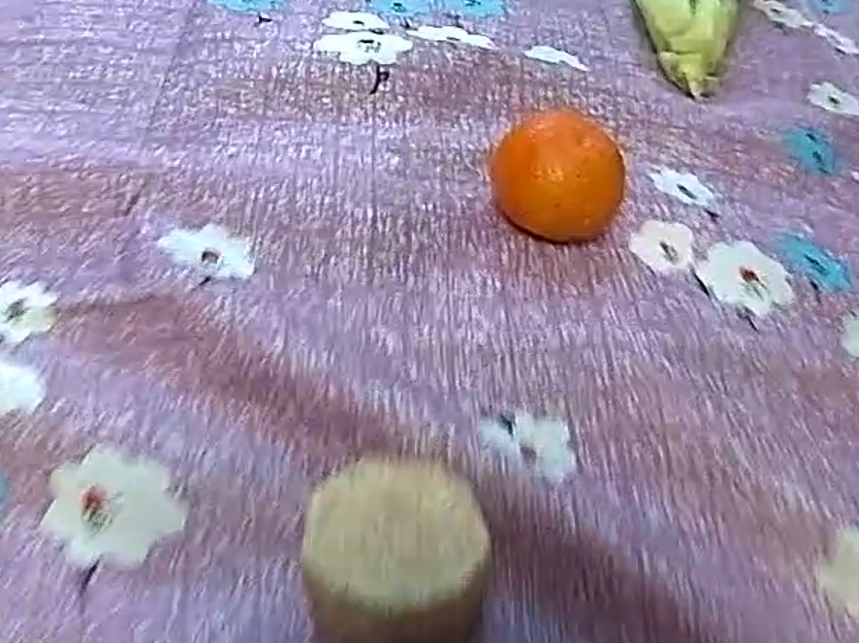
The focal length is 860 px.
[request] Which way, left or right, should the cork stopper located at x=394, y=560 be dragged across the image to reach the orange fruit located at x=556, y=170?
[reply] Right
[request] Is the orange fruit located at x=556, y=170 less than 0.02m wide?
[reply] No
